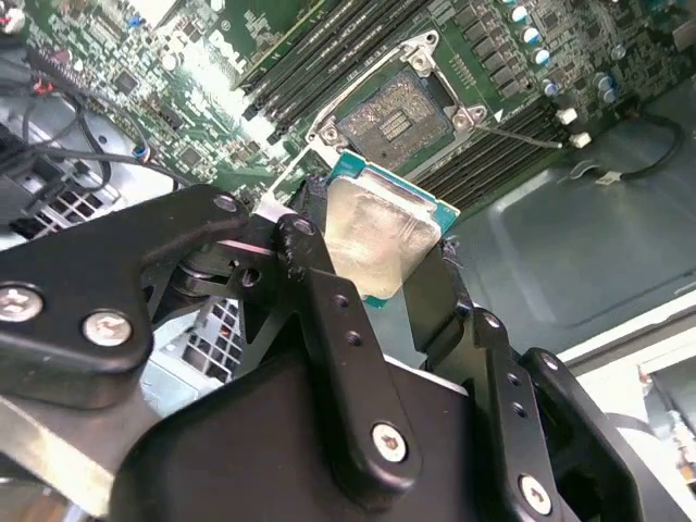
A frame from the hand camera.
How much larger is the depth of the spot at (501, 290) than that of the spot at (619, 315)? Measure in cm. Just the number. -> 6.1
Calculate the distance from the spot at (344, 171) to the spot at (501, 290). Measure in cm. Just the number. -> 15.6
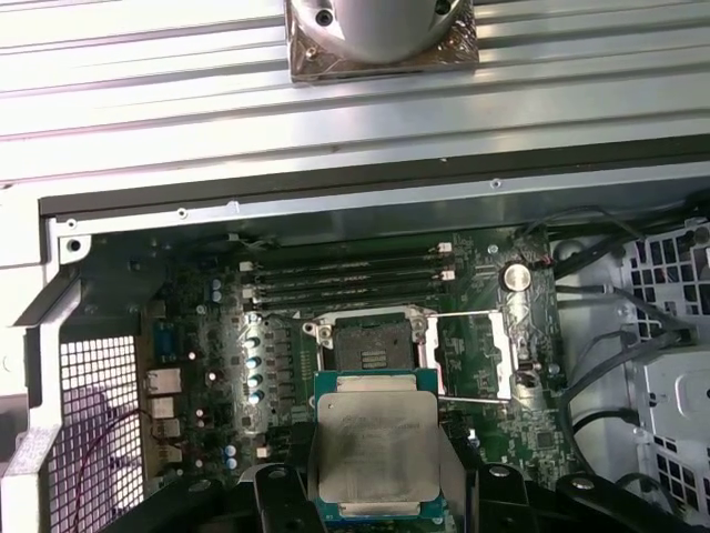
How much larger is the depth of the spot at (303, 409) than that of the spot at (364, 433)? Measure in cm. Just the number. -> 17.2
Calculate the distance from the spot at (37, 77) to the spot at (318, 198). Measure in cm. Just the number. -> 33.6
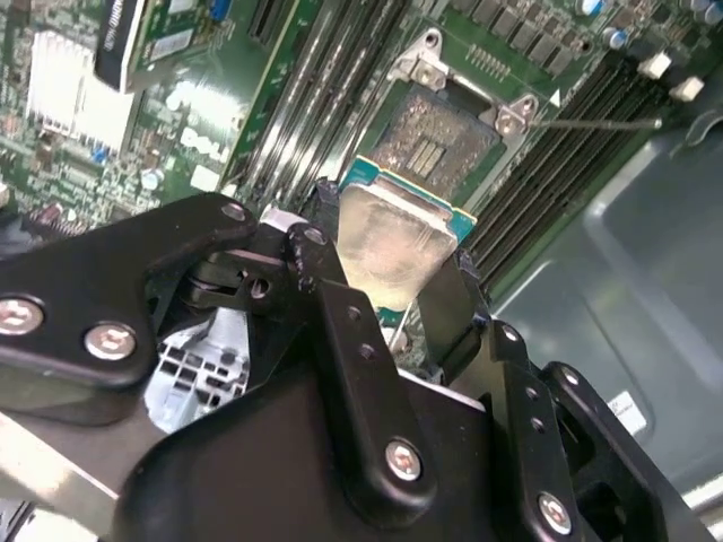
How much larger is the depth of the spot at (260, 194) than that of the spot at (446, 331)? Measure in cm. Just the number. -> 9.9
Calculate the distance from the spot at (384, 293) to the spot at (446, 331). Measure in cm. Just the number. -> 3.2
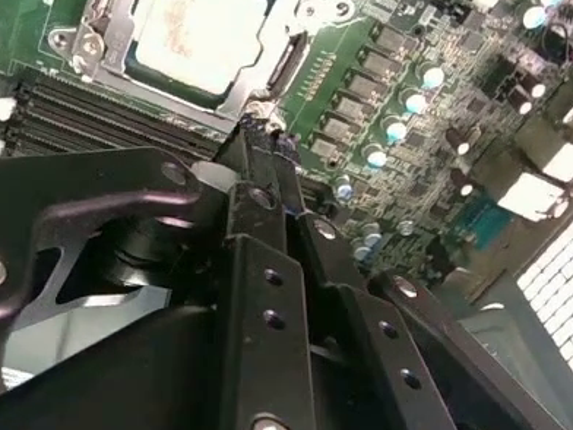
How much larger is the depth of the spot at (339, 114) than that of the spot at (336, 262)? Measure in cm. Just the number. -> 12.9
Calculate the distance from the spot at (379, 294) to the spot at (339, 114). Measure in cm. Just the number. -> 14.0
